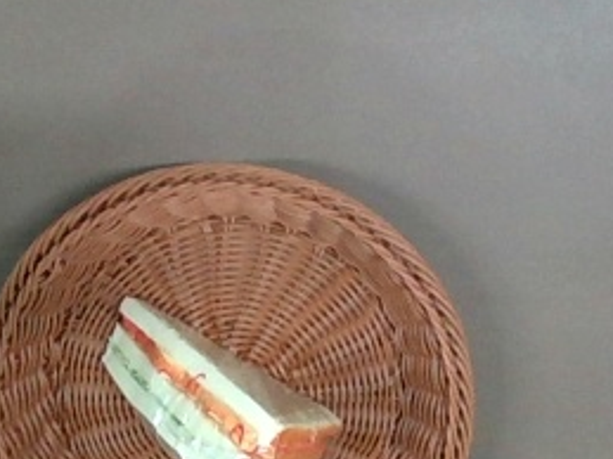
Is it more than 92cm from the camera to the sandwich at (216, 396)?
a) Yes b) No
Answer: b)
Is it more than 79cm from the camera to point (192, 34)?
a) No b) Yes
Answer: a)
Is it more than 40cm from the camera to point (223, 36)?
a) No b) Yes
Answer: b)
